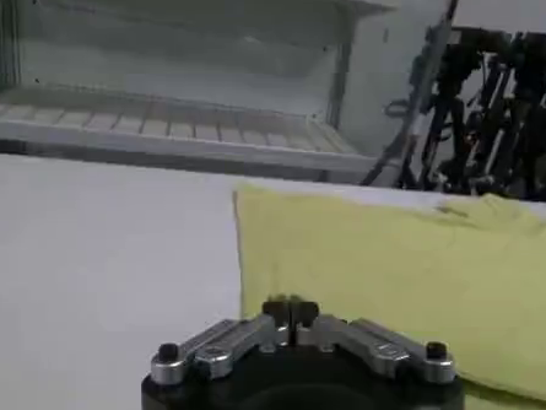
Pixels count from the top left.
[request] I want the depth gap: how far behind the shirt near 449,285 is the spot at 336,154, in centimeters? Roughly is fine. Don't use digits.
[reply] fifty-eight centimetres
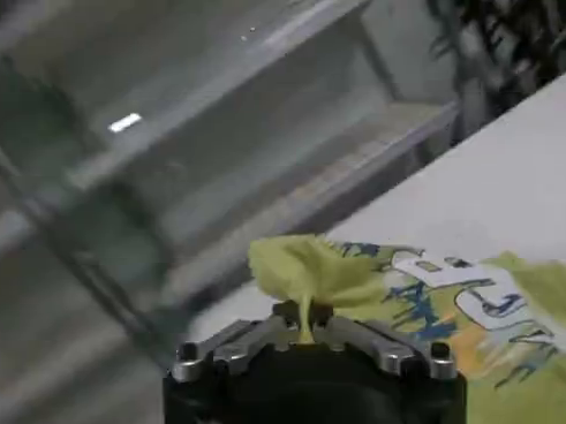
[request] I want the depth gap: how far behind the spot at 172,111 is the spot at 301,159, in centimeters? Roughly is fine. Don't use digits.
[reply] forty-five centimetres
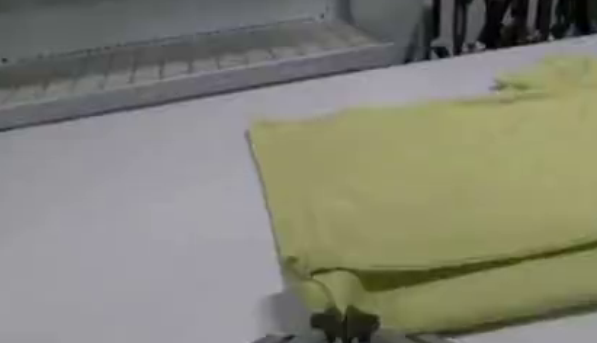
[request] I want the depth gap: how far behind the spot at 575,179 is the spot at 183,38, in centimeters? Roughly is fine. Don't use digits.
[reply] ninety-one centimetres
